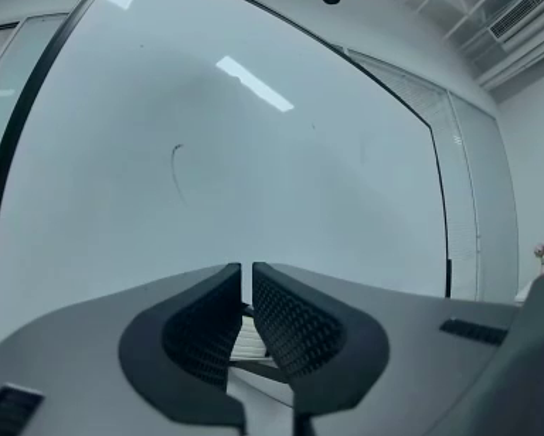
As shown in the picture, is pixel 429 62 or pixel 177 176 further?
pixel 429 62

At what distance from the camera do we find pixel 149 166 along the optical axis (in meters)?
0.21

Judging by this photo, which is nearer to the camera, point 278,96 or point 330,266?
point 278,96

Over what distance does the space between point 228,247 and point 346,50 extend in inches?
54.77

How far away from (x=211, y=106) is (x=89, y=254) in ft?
0.75

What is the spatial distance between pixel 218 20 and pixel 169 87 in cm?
17.1

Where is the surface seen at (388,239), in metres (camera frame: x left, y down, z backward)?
(-0.268, 0.059, -0.481)

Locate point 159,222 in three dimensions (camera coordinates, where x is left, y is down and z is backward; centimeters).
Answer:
(12.1, 0.9, -21.6)

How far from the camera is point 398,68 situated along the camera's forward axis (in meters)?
1.15

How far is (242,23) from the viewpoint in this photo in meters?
0.27

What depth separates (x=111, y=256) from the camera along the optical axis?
0.615 ft

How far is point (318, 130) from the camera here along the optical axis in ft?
1.18

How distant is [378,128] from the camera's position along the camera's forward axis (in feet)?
1.61

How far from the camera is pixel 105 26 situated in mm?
154

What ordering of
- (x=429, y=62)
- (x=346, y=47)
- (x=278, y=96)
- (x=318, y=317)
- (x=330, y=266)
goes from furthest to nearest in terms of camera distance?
(x=429, y=62) > (x=346, y=47) > (x=330, y=266) > (x=278, y=96) > (x=318, y=317)

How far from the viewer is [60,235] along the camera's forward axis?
15.7 centimetres

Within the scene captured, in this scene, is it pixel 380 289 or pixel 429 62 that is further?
pixel 429 62

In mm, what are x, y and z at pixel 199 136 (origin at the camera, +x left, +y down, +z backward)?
(90, -99, -239)

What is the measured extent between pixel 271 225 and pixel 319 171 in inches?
5.24

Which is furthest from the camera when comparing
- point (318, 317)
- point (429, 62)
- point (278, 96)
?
point (429, 62)

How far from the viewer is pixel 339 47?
1011mm

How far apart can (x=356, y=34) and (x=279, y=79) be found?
1339mm

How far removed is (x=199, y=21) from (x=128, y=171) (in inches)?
10.36
